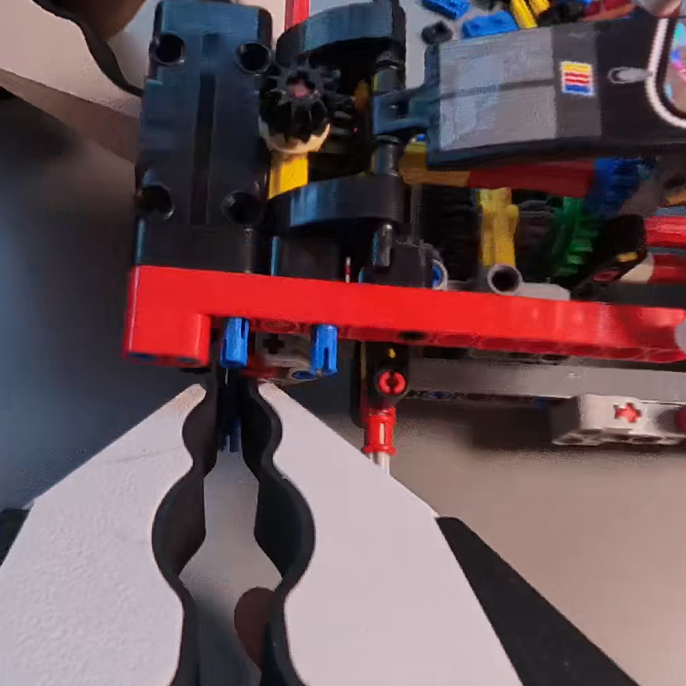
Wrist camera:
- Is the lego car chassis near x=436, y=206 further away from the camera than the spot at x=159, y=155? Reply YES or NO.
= YES
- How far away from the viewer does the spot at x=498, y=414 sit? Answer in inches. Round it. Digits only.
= 7
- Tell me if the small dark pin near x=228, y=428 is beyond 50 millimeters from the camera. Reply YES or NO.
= YES
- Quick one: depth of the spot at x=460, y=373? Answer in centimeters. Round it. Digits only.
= 16
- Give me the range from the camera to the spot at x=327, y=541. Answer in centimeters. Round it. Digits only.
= 9
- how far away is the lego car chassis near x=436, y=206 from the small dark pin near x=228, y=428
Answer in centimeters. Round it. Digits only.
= 7
